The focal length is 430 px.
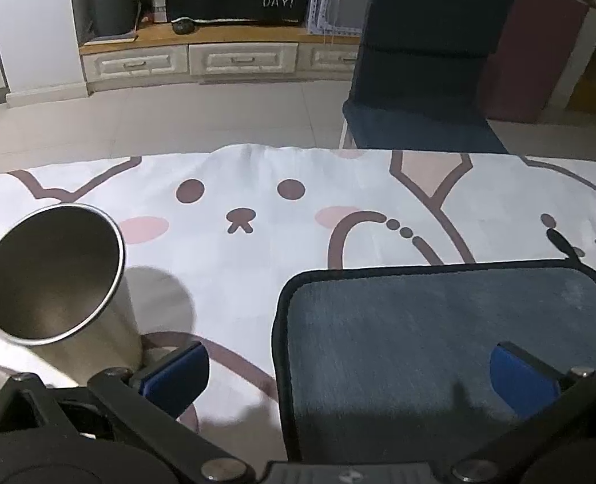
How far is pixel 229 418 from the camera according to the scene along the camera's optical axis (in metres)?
0.245

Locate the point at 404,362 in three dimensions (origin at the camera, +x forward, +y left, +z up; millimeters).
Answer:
(266, -68, -79)

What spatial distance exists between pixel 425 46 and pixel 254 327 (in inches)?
35.46

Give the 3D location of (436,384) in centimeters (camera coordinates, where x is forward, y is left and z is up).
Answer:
(25.5, -8.8, -9.3)

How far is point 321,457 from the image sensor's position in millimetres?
223

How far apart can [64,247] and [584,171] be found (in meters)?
0.547

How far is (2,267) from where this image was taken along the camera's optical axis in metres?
0.189

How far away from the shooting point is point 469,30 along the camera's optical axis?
0.897 m

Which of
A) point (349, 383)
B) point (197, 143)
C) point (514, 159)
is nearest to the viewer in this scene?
point (349, 383)

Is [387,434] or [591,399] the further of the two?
[387,434]

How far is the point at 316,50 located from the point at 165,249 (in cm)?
166.7

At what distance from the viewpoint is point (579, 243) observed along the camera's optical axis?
362 millimetres

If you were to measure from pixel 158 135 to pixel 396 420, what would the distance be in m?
1.584

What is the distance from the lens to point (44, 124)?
1619mm

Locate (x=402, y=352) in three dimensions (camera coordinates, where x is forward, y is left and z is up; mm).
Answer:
(270, -68, -74)

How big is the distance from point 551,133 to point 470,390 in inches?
84.04

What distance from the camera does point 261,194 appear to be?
36.5 cm

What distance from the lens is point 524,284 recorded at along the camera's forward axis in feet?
1.035

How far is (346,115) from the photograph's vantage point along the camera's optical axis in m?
1.030

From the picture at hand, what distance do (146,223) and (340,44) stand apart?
5.448ft

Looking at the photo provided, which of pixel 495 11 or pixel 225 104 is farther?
pixel 225 104

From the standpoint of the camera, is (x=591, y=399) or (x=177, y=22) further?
(x=177, y=22)

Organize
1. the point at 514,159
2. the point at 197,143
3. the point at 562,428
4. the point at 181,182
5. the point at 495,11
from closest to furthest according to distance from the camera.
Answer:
the point at 562,428 < the point at 181,182 < the point at 514,159 < the point at 495,11 < the point at 197,143
